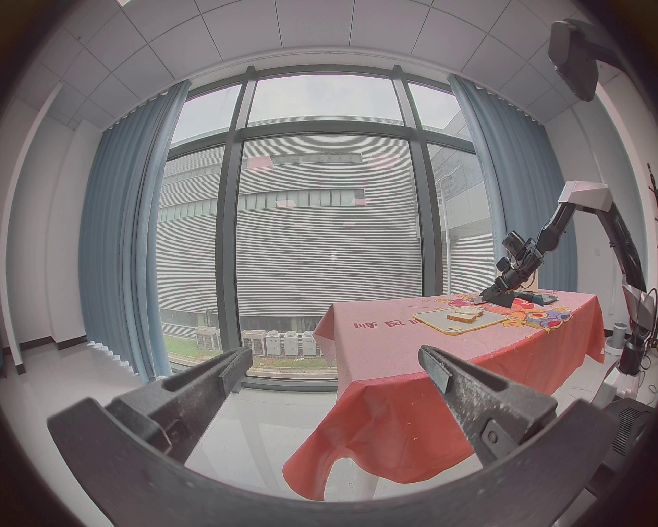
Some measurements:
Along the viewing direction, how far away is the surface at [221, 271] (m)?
1.062 m
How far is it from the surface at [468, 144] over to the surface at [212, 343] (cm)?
287.0 cm
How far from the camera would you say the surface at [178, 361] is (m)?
1.173 m
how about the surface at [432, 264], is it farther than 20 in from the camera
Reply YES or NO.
YES
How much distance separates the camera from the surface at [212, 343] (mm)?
1178 mm
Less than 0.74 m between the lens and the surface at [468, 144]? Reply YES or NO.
NO
